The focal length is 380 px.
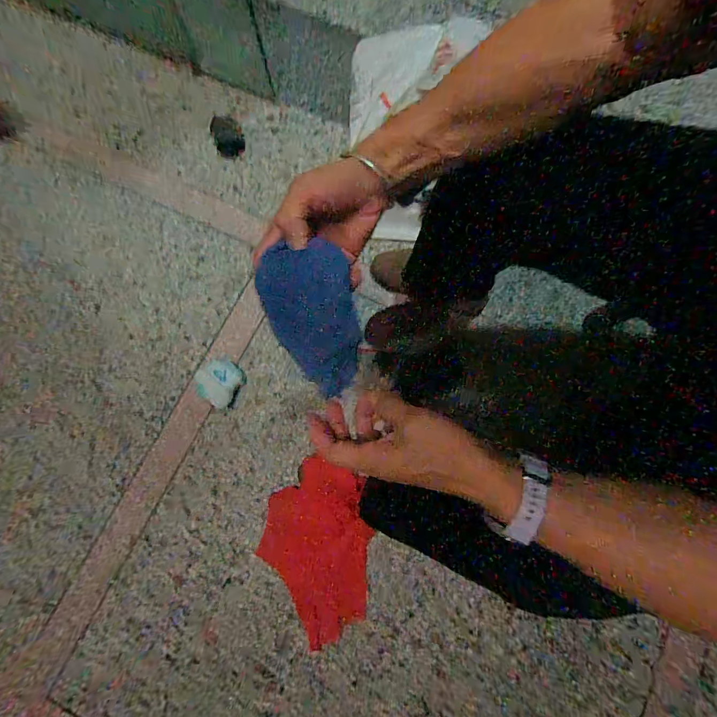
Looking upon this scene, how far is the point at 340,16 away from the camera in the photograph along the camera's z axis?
3.306 ft

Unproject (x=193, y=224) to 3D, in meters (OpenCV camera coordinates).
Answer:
(-0.365, -0.296, 0.845)

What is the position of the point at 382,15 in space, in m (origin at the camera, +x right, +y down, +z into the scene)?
(0.063, -0.887, 0.983)

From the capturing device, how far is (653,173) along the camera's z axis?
28.3 centimetres

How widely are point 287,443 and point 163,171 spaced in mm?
690

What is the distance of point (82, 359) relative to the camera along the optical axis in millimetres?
778

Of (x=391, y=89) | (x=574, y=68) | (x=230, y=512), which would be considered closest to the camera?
(x=574, y=68)

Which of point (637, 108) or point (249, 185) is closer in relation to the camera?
point (637, 108)

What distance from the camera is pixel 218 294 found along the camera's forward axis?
2.677ft

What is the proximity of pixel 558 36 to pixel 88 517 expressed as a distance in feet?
3.085

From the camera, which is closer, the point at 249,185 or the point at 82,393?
the point at 82,393

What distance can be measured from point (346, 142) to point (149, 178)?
46.6 cm

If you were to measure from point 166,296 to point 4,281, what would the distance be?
34.1 centimetres

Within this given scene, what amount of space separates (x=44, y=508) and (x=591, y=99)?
0.993 m

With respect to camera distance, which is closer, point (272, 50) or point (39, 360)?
point (39, 360)

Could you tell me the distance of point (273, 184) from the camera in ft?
2.824

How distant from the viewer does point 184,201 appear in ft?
2.820

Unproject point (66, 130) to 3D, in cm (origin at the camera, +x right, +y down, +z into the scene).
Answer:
(-67.8, -52.9, 88.3)

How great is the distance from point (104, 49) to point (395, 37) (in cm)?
69.7

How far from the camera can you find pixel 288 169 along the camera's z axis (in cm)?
87.4

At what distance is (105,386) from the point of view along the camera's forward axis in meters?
0.773

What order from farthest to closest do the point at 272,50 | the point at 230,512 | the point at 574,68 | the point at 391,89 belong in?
1. the point at 272,50
2. the point at 391,89
3. the point at 230,512
4. the point at 574,68

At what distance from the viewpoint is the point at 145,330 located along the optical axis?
2.602 feet
